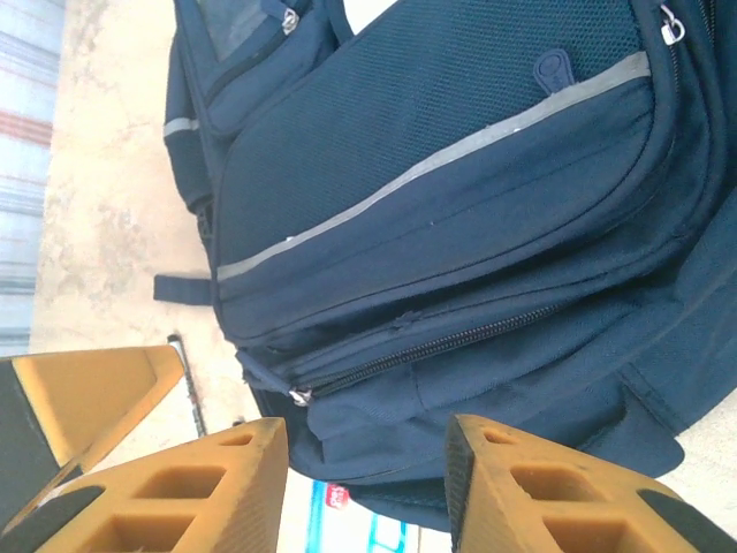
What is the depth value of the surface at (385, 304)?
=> Its depth is about 190 mm.
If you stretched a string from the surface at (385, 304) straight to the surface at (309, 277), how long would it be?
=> About 49 mm.
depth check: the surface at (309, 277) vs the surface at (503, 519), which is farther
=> The farther one is the surface at (309, 277).
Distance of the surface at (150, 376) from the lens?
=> It's 159 mm away.
